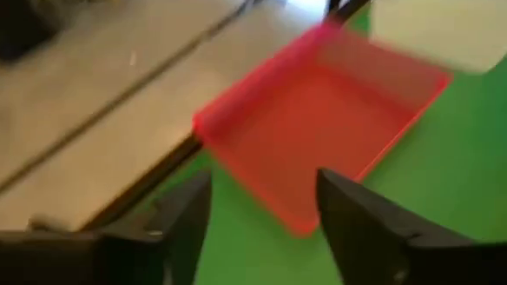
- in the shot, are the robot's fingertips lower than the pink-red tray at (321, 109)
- yes
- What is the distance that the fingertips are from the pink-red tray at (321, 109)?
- approximately 31.2 cm
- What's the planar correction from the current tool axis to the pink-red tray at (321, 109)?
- right 11.2 cm, down 4.8 cm
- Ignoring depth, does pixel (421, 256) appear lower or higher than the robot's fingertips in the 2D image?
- lower
